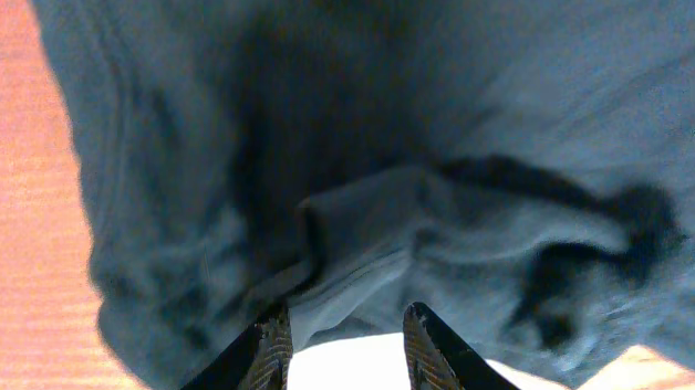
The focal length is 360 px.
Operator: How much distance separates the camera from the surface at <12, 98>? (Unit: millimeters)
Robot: About 126 millimeters.
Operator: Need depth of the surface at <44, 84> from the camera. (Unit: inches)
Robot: About 4.9 inches.
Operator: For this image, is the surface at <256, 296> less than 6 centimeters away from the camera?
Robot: No.
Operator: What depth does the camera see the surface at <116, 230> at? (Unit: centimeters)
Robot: About 11.4 centimeters.
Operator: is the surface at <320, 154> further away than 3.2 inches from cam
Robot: Yes.
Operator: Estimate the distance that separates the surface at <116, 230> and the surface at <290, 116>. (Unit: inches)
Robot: About 2.6 inches.
